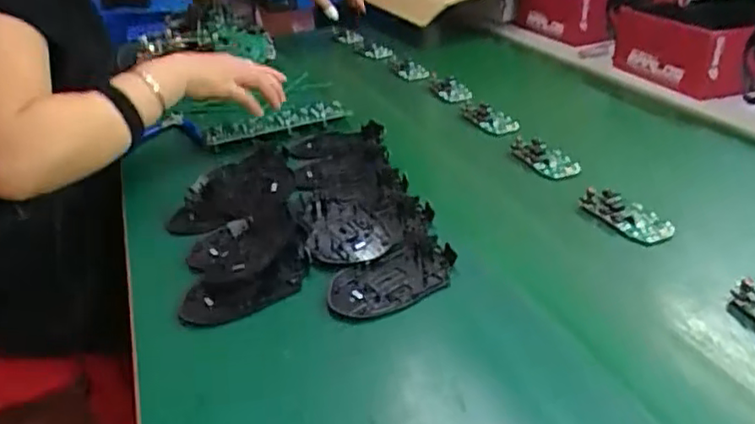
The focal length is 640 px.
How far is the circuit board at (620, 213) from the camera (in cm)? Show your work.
Endpoints: (585, 189), (670, 239)
Actual span: about 9.3 cm
Span in the image = sqrt((670 - 585)^2 + (239 - 189)^2) = 99 px
Distance = focal length * actual span / span in the image = 640 * 9.3 / 99 = 60.1 cm
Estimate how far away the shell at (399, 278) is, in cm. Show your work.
Endpoints: (328, 308), (456, 252)
Actual span: about 11.7 cm
Span in the image = sqrt((456 - 328)^2 + (308 - 252)^2) = 140 px
Distance = focal length * actual span / span in the image = 640 * 11.7 / 140 = 53.5 cm
